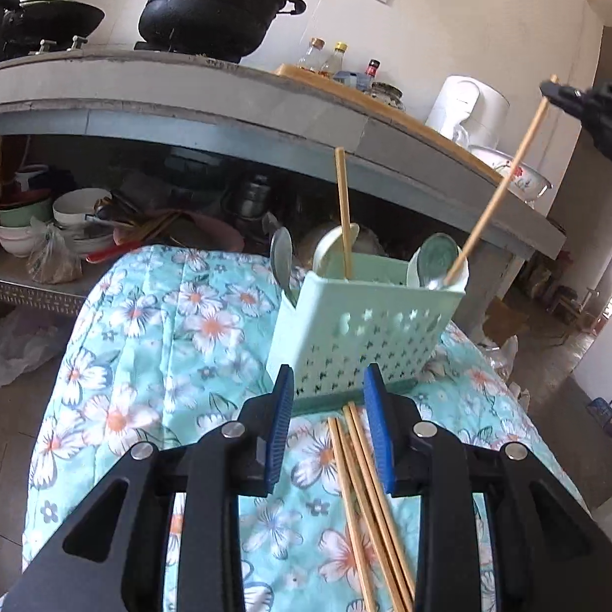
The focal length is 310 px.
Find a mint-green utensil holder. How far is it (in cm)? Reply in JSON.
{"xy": [342, 326], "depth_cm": 24.2}
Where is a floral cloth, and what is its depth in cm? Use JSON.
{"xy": [166, 353], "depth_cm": 26.1}
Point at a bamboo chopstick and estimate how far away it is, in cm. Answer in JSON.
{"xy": [453, 273], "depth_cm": 30.3}
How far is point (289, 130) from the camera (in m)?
0.329
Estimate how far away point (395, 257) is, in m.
0.897
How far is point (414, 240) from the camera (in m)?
0.826
